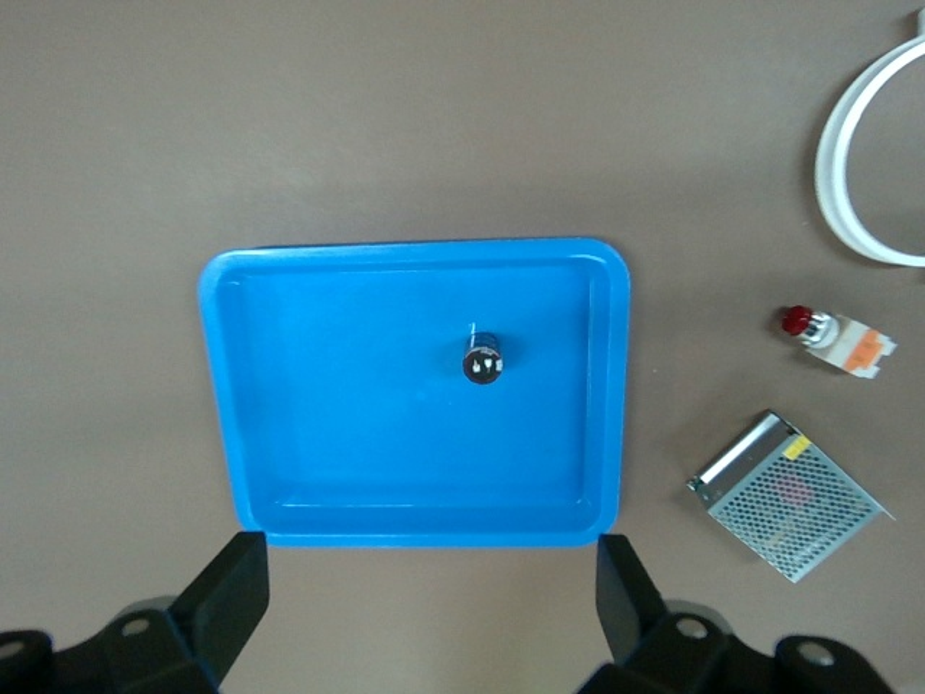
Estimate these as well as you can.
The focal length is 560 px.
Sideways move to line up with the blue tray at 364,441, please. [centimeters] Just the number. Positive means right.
-8.1
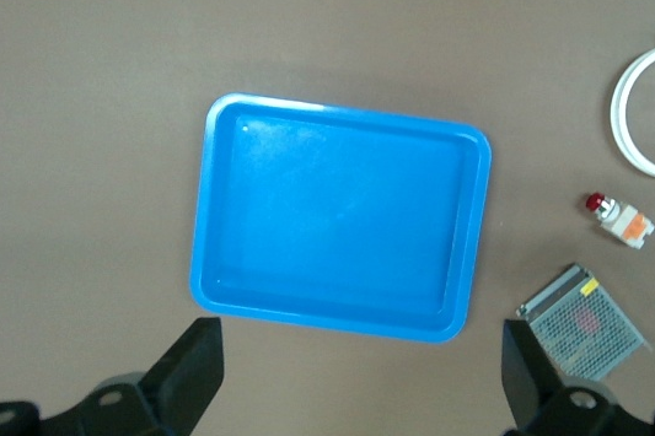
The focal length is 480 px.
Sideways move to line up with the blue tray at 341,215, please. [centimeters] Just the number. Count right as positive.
-5.3
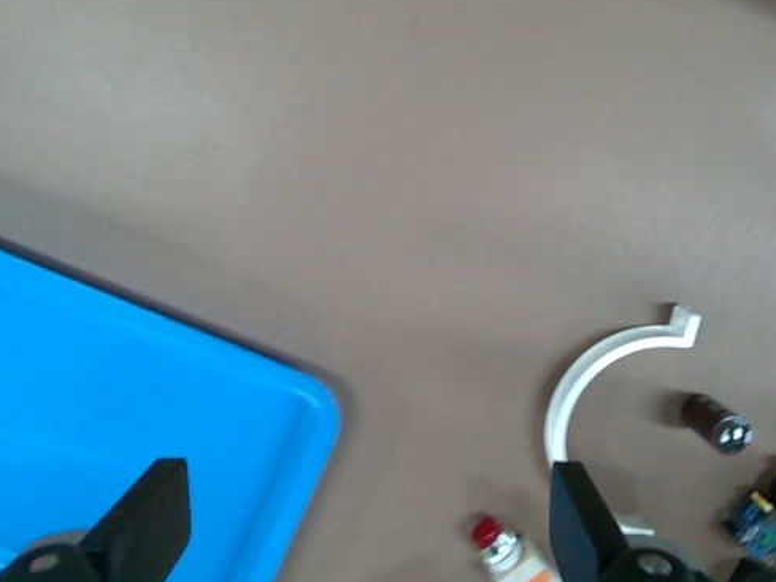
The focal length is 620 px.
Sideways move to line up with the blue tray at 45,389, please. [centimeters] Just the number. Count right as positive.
-25.4
